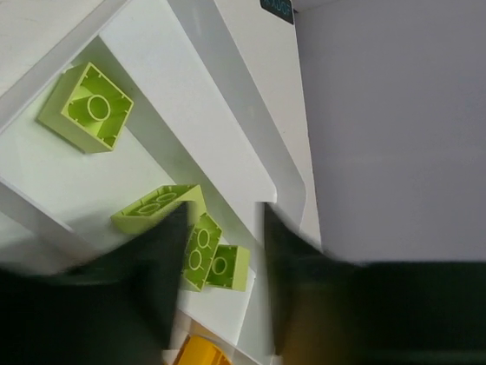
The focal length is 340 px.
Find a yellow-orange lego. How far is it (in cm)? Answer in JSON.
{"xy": [200, 357], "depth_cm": 23.2}
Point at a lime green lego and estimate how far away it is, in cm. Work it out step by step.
Location: (85, 109)
Endpoints: (68, 140), (108, 80)
Apparent size = √((108 - 68)² + (140 - 80)²) = 72 px
True size ≈ 3.6 cm
Distance = focal length · true size / apparent size = 340 · 3.6 / 72 = 17.0 cm
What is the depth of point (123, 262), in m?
0.081
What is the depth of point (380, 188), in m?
0.526
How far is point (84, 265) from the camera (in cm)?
7.9
